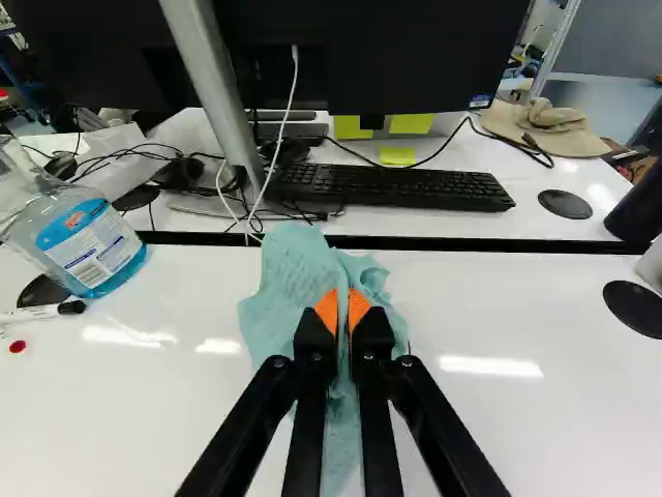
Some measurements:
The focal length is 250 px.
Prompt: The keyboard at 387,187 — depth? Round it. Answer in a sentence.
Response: It's about 45 centimeters away.

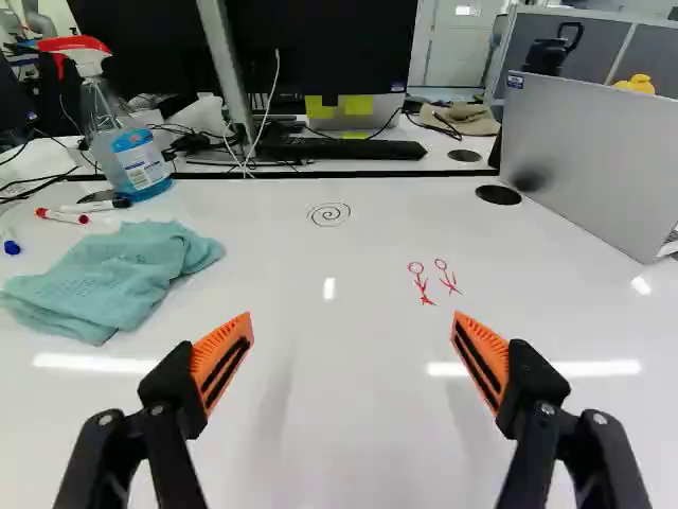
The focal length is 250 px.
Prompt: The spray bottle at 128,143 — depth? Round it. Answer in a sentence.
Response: It's about 46 centimeters away.

